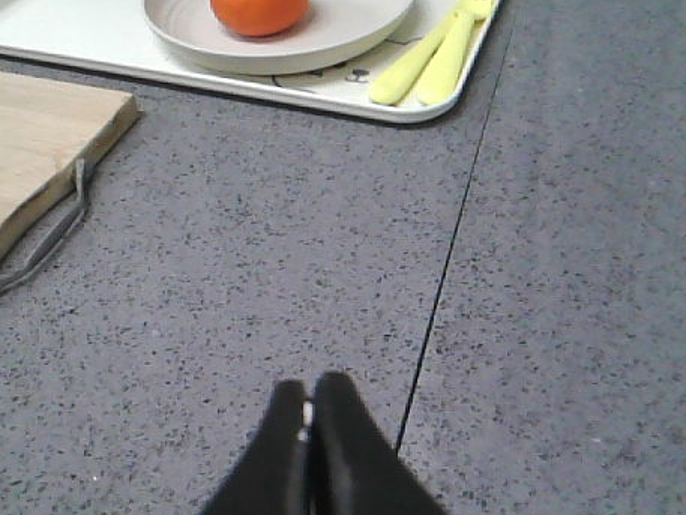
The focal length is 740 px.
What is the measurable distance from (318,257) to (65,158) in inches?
6.24

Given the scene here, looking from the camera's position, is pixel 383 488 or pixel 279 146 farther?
pixel 279 146

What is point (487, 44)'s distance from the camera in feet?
1.72

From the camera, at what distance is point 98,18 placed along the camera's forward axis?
0.56m

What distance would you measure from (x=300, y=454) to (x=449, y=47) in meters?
0.44

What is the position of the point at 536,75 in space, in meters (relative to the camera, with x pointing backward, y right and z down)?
(-0.493, 0.128, -0.120)

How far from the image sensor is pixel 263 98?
0.48m

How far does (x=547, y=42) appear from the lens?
0.52 metres

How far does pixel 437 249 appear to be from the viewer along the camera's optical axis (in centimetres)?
37.9

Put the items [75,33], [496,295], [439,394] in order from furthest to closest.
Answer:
[75,33] → [496,295] → [439,394]

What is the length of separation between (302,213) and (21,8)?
341mm

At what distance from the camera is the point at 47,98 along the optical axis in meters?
0.46

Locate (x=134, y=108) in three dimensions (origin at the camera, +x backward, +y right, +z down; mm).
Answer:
(-461, -132, -94)

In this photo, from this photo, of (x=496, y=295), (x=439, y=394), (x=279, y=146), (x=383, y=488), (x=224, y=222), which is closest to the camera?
(x=383, y=488)

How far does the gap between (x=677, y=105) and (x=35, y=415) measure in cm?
40.1

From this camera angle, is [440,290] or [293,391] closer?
[293,391]

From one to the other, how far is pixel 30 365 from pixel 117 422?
54 mm

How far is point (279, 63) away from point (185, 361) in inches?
8.87

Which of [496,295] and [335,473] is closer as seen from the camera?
[335,473]

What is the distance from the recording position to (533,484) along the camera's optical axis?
28.9cm

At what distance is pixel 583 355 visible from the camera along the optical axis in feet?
1.09

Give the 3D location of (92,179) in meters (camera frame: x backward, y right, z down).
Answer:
(-0.423, -0.146, -0.045)

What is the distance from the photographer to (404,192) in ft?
1.35
